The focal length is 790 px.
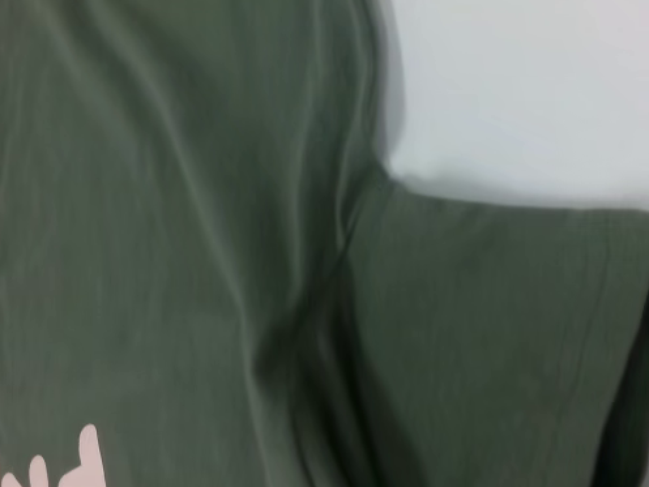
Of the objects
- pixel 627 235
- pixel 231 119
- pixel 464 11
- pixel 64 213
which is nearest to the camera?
pixel 627 235

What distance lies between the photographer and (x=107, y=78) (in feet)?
1.169

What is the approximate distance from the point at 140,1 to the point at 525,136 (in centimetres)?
19.8

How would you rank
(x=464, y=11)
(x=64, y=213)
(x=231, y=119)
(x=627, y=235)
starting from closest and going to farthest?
(x=627, y=235), (x=464, y=11), (x=231, y=119), (x=64, y=213)

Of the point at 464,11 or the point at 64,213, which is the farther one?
the point at 64,213

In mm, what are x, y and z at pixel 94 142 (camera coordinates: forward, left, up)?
(355, 103, 45)

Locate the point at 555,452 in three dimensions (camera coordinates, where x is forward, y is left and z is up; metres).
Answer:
(0.214, -0.062, -0.056)

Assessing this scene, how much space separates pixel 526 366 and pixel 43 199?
249mm

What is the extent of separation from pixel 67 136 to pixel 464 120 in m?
0.205

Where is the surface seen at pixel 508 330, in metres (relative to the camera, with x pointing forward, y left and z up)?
(0.228, -0.053, -0.025)

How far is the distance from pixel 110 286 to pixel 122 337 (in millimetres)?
24

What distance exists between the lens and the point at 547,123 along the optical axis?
228 mm

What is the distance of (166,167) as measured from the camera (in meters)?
0.322

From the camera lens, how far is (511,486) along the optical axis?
0.220 metres

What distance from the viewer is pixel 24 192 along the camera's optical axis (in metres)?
0.387

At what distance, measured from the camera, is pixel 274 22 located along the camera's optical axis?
296mm

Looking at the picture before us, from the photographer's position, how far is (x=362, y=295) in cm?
25.4

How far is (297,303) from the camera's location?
0.262 meters

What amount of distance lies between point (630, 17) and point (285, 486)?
0.551 feet

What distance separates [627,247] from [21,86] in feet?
1.021

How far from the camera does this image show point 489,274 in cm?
23.4

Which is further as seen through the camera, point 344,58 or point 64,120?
point 64,120

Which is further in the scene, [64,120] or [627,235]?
[64,120]
